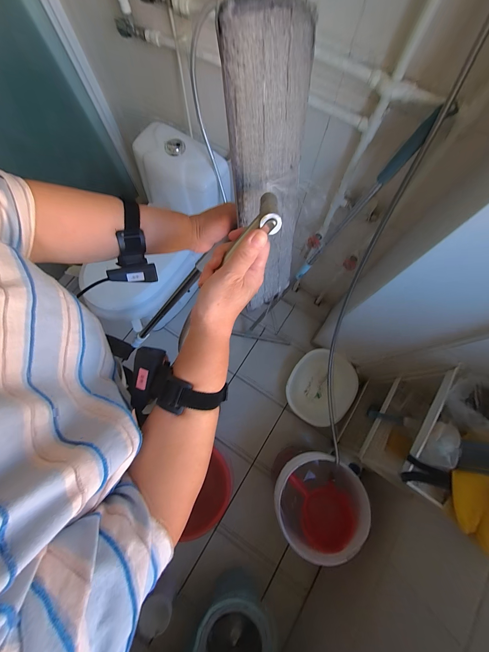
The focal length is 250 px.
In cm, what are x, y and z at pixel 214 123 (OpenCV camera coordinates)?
(-9.6, -65.3, 80.2)

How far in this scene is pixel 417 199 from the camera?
64.1 centimetres

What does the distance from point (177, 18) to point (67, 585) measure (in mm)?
1058

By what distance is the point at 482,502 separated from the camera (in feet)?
1.932

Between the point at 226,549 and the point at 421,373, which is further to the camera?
the point at 226,549

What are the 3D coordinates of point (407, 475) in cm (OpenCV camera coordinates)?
(41.5, 38.0, 63.1)

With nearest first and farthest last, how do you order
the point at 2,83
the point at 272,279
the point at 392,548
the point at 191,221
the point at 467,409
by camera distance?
the point at 191,221
the point at 272,279
the point at 467,409
the point at 392,548
the point at 2,83

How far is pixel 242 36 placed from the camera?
21.1cm

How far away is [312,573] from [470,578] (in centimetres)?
61.6

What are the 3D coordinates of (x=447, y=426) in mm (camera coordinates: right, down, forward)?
(555, 275, 678)

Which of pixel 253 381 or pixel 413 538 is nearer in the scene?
pixel 413 538

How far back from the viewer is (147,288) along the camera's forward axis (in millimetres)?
919

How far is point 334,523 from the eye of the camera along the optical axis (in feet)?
2.935

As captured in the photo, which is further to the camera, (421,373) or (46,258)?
(421,373)

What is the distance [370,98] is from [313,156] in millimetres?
209

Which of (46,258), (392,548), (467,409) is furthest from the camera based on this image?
(392,548)

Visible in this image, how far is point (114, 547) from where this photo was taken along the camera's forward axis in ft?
0.628

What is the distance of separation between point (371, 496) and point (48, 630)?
1316 mm

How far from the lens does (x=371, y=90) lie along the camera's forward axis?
0.525 meters

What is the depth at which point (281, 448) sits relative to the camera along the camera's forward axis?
129.7cm

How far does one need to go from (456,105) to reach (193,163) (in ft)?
2.334

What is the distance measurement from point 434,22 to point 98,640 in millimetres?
872

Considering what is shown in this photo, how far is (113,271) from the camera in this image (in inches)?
14.56
